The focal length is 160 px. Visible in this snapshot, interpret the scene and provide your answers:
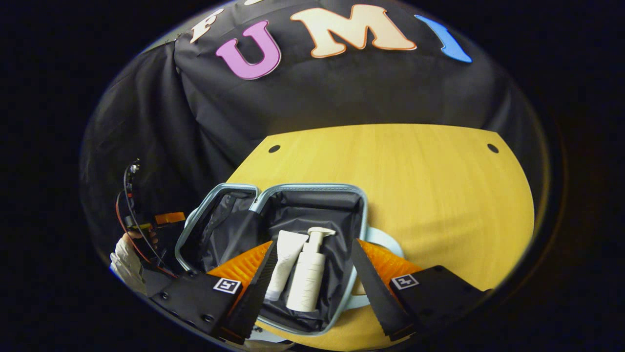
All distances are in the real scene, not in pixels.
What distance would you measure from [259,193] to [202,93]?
2.651 ft

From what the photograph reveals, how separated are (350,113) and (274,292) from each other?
66.9 centimetres

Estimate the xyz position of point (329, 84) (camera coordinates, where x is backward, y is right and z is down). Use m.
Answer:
(-0.481, 0.064, -0.402)

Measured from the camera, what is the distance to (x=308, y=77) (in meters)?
0.472

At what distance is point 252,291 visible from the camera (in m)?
0.066

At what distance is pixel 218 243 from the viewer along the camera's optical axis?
28.9cm

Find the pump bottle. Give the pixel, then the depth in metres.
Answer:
(307, 283), 0.192 metres

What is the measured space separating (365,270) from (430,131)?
1.983 feet

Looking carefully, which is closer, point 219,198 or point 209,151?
point 219,198

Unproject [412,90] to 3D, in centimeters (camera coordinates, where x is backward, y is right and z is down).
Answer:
(-39.1, 36.4, -36.9)

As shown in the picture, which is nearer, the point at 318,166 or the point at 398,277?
the point at 398,277

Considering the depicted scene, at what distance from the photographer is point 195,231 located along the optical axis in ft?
1.062

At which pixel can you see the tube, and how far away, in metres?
[284, 264], 0.236 metres

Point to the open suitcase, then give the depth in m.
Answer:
(361, 215), 0.244 m

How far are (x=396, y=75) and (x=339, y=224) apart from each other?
0.577 m

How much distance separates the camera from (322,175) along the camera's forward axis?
0.456m

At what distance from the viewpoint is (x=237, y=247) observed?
0.837 ft

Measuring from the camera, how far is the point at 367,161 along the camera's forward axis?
17.16 inches

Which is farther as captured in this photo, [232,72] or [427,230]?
[232,72]

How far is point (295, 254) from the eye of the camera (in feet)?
0.837
